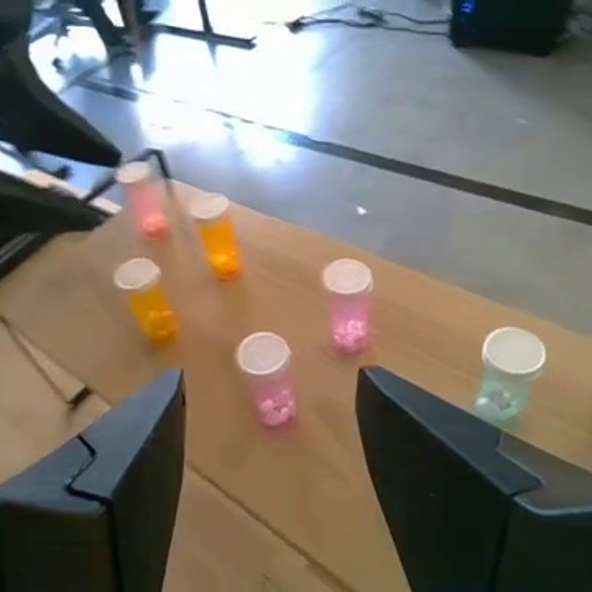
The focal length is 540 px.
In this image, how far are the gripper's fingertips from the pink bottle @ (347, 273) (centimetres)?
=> Approximately 20.0 cm.
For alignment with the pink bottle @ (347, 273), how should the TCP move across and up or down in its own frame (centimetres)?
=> Right: 5.5 cm, down: 3.7 cm.
